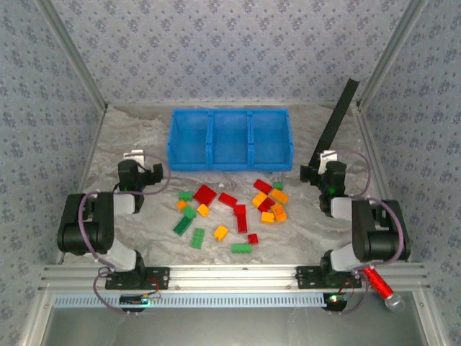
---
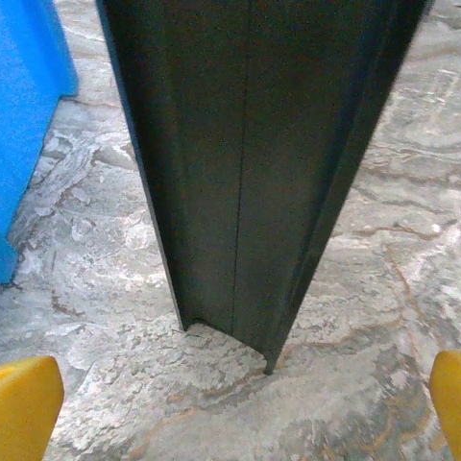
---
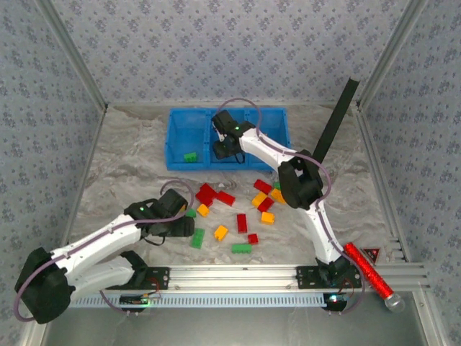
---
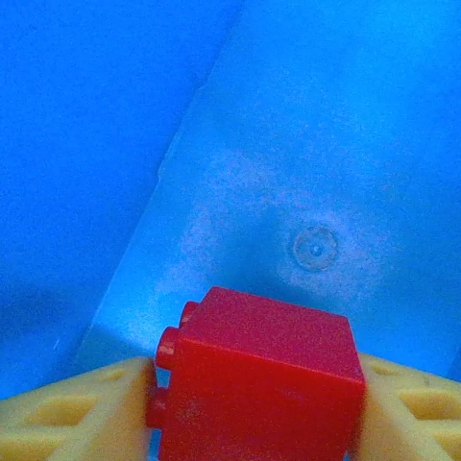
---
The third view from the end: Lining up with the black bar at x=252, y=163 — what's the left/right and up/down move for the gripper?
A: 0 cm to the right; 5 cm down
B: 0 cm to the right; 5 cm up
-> B
